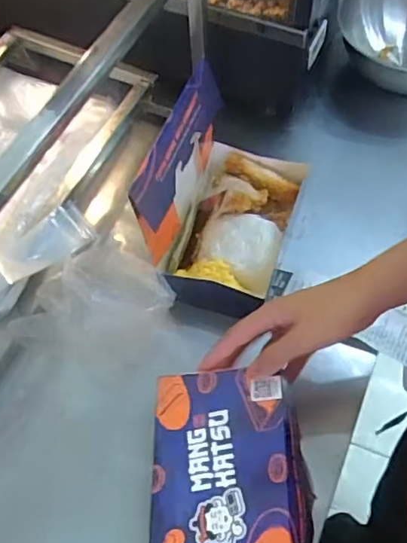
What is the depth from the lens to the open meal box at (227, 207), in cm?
55.7
